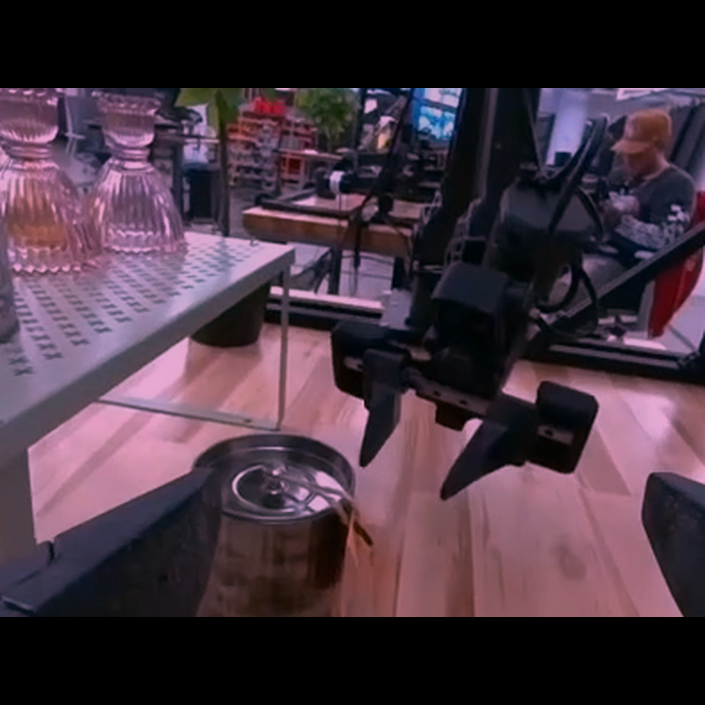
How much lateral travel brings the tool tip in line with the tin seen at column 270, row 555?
left by 2.3 inches
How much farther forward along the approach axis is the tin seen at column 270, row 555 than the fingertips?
4.3 inches
